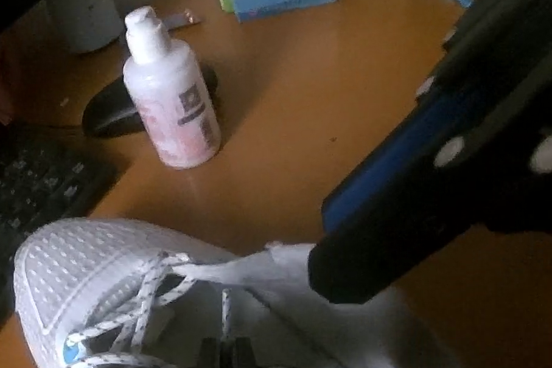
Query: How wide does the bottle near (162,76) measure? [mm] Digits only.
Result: 42
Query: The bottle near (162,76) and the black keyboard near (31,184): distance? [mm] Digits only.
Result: 126
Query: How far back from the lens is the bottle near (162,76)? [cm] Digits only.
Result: 23.9
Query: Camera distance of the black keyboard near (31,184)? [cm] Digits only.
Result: 29.7
